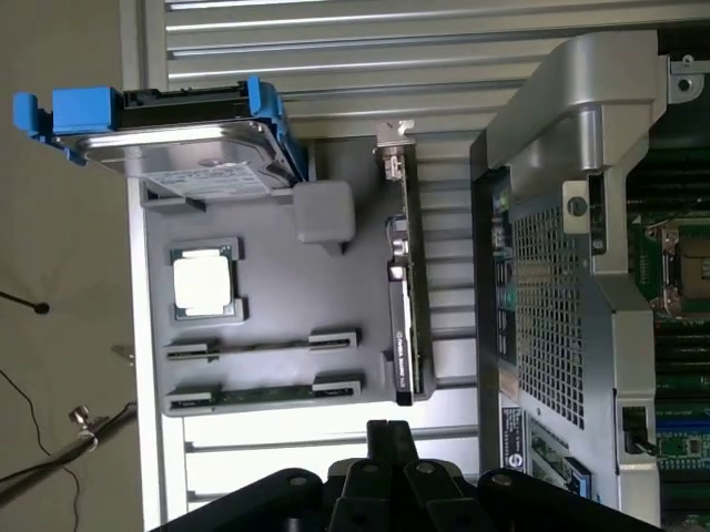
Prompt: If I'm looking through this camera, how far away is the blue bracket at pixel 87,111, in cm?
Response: 19.3 centimetres or so.

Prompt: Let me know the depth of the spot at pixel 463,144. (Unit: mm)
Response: About 346 millimetres from the camera.

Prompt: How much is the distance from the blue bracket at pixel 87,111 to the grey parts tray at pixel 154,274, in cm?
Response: 17.3 centimetres or so.

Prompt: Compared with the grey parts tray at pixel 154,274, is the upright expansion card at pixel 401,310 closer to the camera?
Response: Yes.

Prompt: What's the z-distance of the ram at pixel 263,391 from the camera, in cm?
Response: The ram at pixel 263,391 sits about 33.5 centimetres away.

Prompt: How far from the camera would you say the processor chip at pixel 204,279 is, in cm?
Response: Around 33.0 centimetres.

